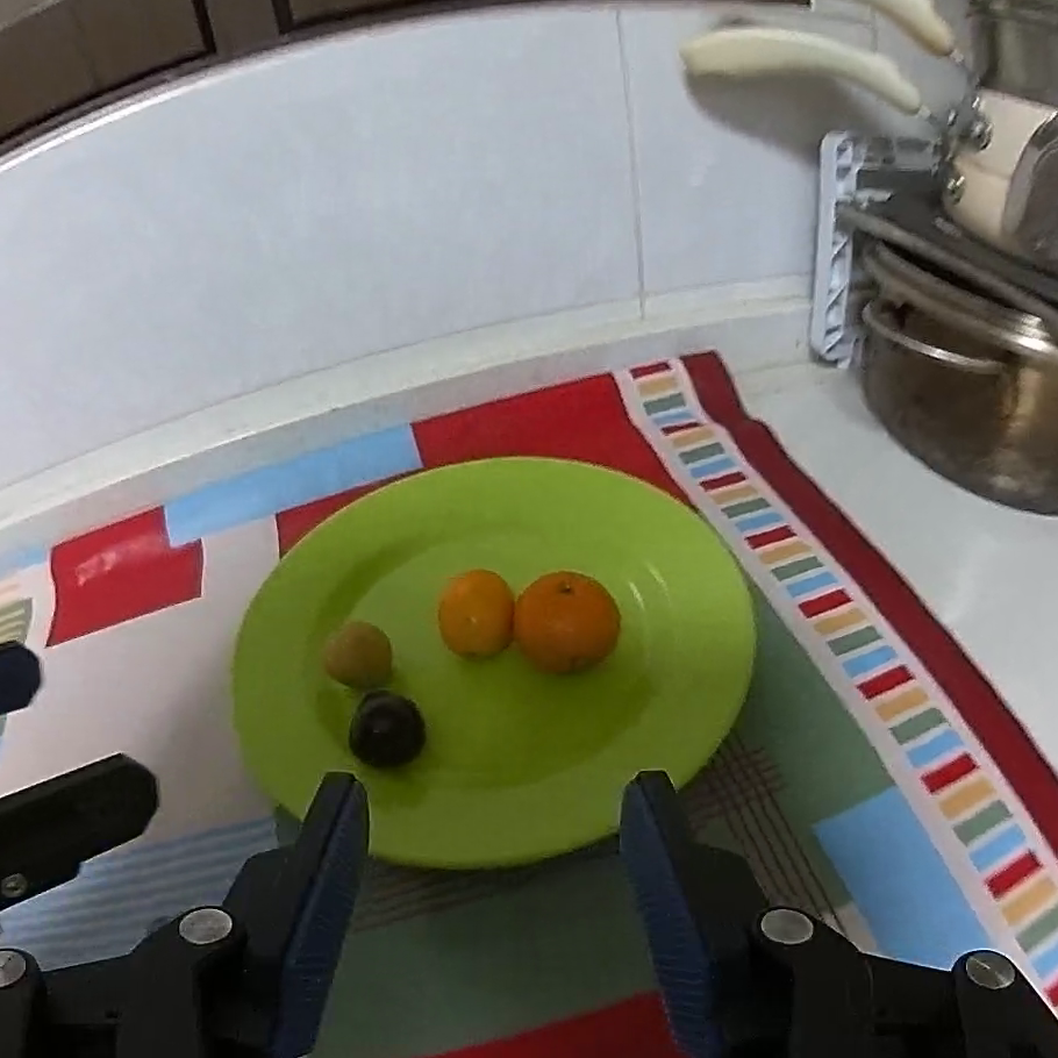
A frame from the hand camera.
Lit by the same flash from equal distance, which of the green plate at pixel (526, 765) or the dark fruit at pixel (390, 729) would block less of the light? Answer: the dark fruit
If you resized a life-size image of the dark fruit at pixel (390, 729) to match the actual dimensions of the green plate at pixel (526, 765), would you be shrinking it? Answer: no
